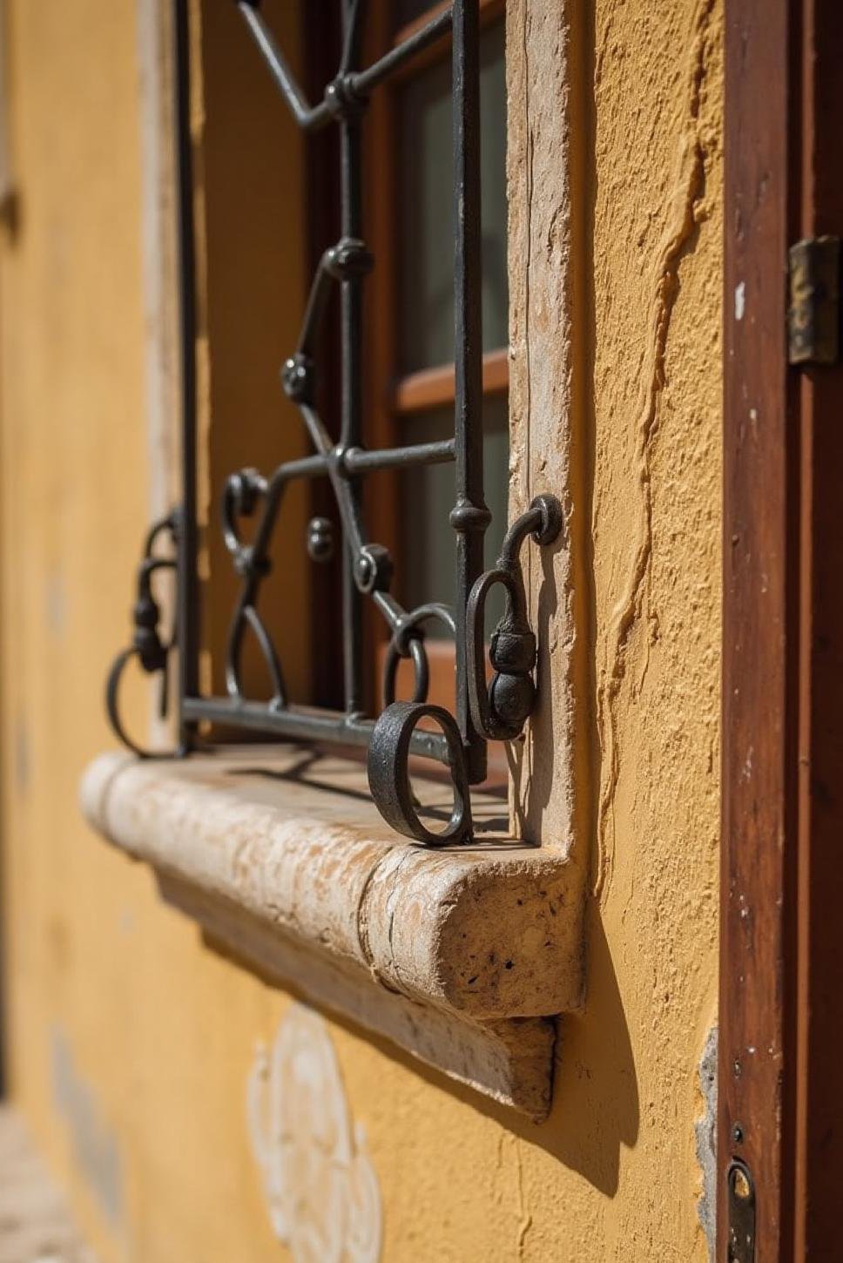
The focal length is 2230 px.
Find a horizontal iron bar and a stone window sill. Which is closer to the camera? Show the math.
Horizontal iron bar: pixel (303, 723), depth ≈ 173.8 cm
Stone window sill: pixel (361, 906), depth ≈ 143.7 cm
Comparison: 143.7 < 173.8
Closer: stone window sill
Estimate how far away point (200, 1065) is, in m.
2.13
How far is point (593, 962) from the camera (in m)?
1.40
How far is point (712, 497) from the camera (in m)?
1.28
